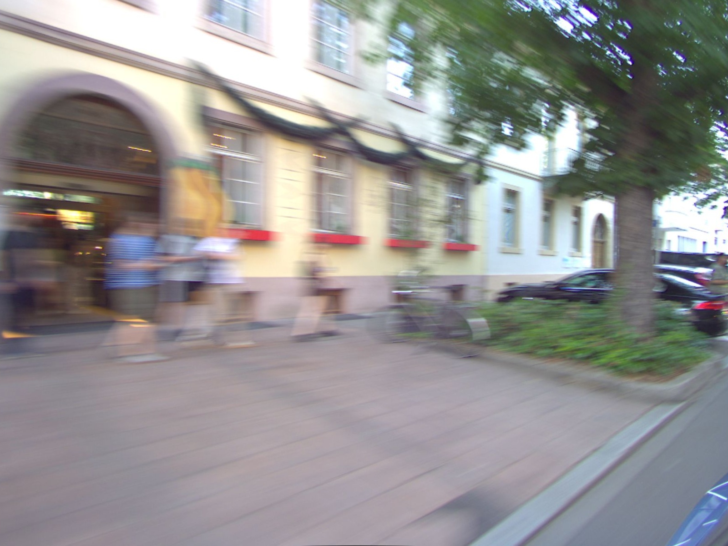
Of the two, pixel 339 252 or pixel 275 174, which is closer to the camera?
pixel 275 174

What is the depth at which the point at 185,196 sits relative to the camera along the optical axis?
7.77 m

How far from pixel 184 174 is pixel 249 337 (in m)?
3.02

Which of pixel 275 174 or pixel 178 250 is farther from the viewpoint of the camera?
pixel 275 174

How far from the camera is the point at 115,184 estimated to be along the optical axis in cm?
856

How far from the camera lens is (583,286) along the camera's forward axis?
9501mm

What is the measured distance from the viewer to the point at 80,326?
7.49m

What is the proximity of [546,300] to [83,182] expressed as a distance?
868 centimetres

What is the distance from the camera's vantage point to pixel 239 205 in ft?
30.4

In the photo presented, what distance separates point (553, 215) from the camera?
56.9ft

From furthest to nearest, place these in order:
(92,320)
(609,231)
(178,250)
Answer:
(609,231)
(92,320)
(178,250)

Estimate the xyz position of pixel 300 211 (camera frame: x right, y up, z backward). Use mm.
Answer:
(-1349, 1248, -9536)

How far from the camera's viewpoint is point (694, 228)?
33.8m

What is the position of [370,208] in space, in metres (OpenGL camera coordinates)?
(0.14, 1.51, -10.90)

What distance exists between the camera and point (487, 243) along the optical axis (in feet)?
47.7

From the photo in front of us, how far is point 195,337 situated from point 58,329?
2677 mm

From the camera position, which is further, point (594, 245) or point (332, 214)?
point (594, 245)

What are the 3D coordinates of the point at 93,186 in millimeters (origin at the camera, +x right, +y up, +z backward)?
(-5003, 1535, -8289)

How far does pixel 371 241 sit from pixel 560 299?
4.49m

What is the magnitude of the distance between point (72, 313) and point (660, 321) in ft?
35.4

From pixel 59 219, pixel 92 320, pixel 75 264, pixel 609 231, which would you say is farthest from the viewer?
pixel 609 231

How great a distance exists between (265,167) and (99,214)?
596cm

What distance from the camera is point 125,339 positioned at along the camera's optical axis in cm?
570
